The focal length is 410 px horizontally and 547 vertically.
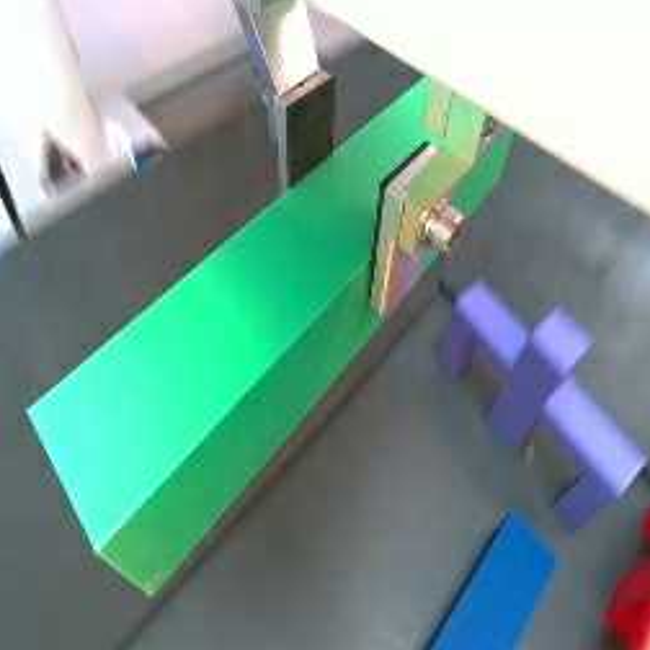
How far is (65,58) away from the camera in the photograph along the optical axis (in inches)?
12.46

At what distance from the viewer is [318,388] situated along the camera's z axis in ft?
0.53

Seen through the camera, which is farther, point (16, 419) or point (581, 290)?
point (581, 290)

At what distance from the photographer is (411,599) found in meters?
0.30

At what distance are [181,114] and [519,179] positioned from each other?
552mm

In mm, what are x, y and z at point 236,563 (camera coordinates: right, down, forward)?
(-68, 137, 307)

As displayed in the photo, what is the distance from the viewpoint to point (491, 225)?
16.49 inches

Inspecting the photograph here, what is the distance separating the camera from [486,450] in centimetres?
35.8

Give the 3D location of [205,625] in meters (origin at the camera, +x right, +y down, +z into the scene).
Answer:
(-0.086, 0.162, 0.287)

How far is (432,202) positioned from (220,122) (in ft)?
0.75

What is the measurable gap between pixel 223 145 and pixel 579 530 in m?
0.36

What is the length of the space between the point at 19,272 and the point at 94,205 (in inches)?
2.04

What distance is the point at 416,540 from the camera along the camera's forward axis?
32.0 centimetres

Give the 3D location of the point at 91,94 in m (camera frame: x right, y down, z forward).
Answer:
(-0.402, -0.299, 0.684)

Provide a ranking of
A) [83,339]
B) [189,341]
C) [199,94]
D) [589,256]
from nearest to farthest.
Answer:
[189,341]
[83,339]
[589,256]
[199,94]

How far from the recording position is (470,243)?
433mm

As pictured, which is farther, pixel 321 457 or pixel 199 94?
pixel 199 94

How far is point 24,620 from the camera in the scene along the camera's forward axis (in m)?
0.24

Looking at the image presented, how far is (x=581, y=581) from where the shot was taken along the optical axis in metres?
0.31

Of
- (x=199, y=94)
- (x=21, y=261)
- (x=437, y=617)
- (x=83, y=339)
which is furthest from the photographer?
(x=199, y=94)

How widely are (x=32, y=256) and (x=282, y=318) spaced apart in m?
0.20

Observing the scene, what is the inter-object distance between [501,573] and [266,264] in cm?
24.0

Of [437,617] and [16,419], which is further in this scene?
[437,617]
